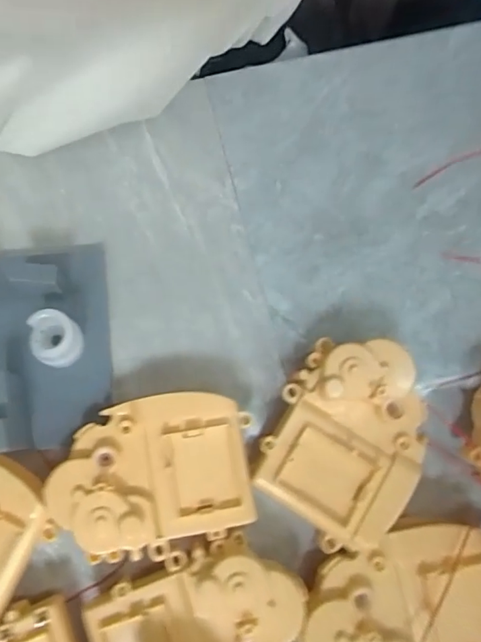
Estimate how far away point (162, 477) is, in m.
0.231
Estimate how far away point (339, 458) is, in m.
0.236
